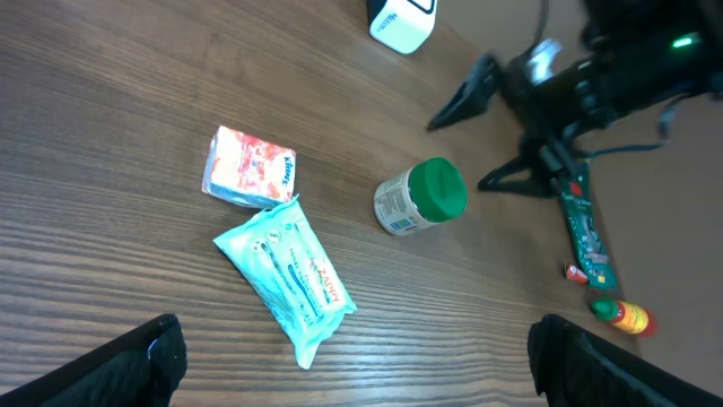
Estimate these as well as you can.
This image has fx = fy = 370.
[request] Measure the surface at (481, 259) to the surface at (160, 364), straight line.
A. 19 inches
B. 33 inches
[reply] A. 19 inches
[request] the teal wipes pack at (287, 277) vs the surface at (380, 124), which is further away
A. the teal wipes pack at (287, 277)
B. the surface at (380, 124)
[reply] B. the surface at (380, 124)
[request] How do the surface at (481, 259) and the red-and-white packet at (250, 167) compare, which is closer to the camera?
A. the red-and-white packet at (250, 167)
B. the surface at (481, 259)
[reply] A. the red-and-white packet at (250, 167)
[request] Find the distance between the surface at (548, 386) and the camera. Round it.
[reply] 4 inches
[request] Say the depth of the surface at (35, 329).
A. 8 inches
B. 30 inches
C. 16 inches
[reply] A. 8 inches
[request] How far away from the viewer does the surface at (160, 364) sit?
A. 2 inches
B. 3 inches
C. 1 inch
[reply] B. 3 inches
